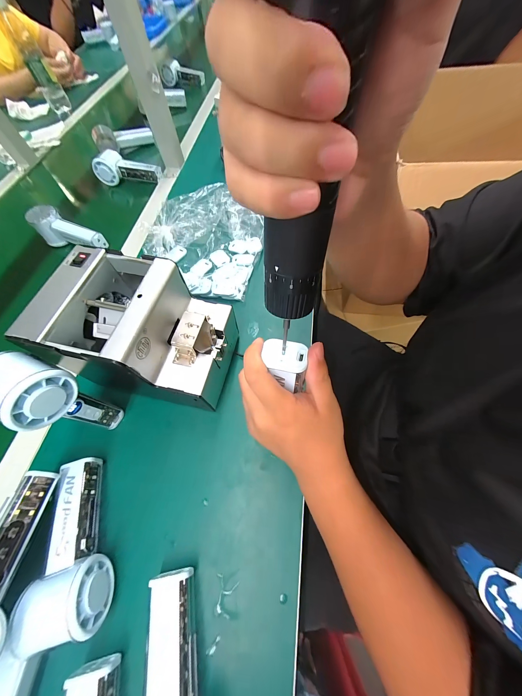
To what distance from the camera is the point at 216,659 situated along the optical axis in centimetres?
22.4

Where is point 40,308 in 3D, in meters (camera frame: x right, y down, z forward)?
(-0.210, -0.037, 0.227)

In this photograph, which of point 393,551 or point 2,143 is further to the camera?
point 2,143

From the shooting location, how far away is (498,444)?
0.161m

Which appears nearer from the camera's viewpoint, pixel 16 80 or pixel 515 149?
pixel 515 149

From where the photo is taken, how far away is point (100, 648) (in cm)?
23.3

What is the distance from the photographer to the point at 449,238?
0.224 meters

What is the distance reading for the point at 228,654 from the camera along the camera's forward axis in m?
0.228

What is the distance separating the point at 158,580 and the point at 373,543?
0.674 feet

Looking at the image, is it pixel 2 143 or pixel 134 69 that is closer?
pixel 134 69

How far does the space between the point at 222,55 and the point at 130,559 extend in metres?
0.397

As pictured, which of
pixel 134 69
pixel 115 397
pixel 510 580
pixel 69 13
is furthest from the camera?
pixel 69 13

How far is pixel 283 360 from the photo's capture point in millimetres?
193

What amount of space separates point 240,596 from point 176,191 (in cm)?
79.7

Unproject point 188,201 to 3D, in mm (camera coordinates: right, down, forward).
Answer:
(-142, -289, 471)

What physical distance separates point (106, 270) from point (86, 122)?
40.50 inches

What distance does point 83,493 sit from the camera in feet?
0.867

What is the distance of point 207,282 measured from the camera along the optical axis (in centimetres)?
41.4

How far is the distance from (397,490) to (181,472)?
0.251 metres

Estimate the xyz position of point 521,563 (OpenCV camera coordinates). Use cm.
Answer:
(14.8, 12.2, 13.5)

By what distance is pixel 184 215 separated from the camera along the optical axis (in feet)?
1.520

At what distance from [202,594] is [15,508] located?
0.666 ft

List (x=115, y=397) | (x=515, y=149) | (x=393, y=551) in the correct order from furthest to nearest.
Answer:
(x=515, y=149)
(x=115, y=397)
(x=393, y=551)
